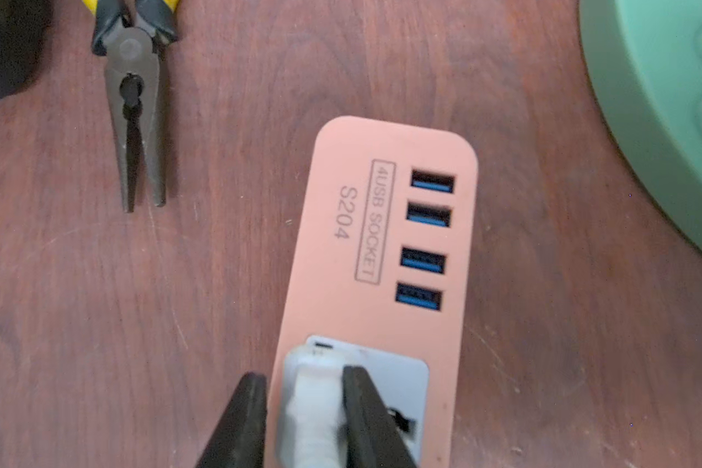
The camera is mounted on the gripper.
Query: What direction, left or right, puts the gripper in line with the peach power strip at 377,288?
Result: Right
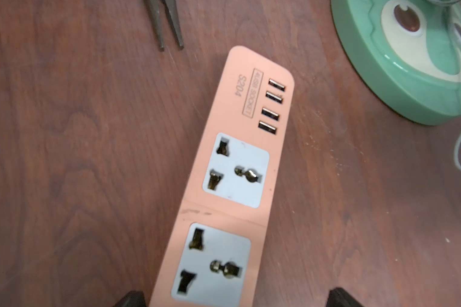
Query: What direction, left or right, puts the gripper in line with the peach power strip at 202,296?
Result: Left
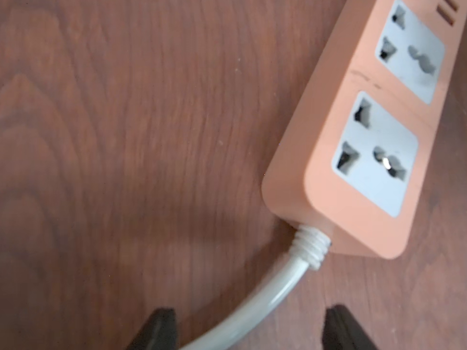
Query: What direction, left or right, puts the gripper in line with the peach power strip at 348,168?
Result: Right
